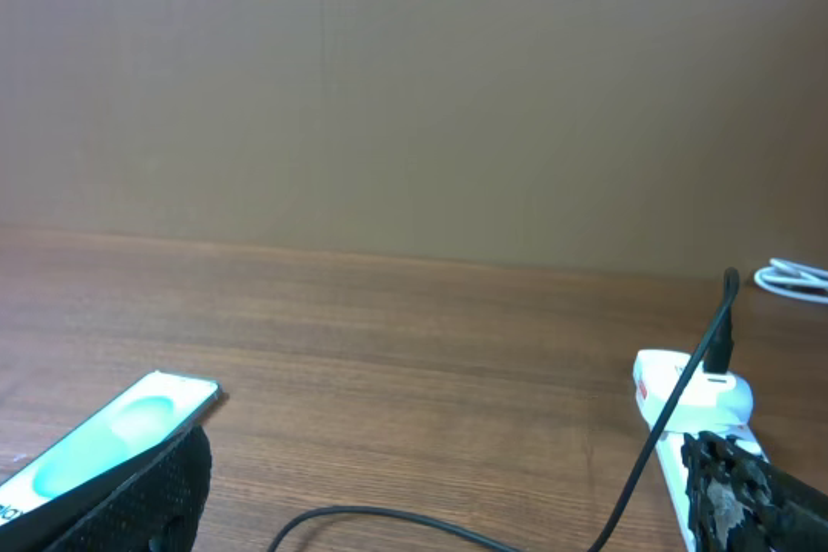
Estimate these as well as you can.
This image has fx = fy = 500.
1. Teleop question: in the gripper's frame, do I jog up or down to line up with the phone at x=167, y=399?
Down
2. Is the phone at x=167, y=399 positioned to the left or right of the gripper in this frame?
Left
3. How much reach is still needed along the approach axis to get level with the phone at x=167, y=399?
Roughly 22.4cm
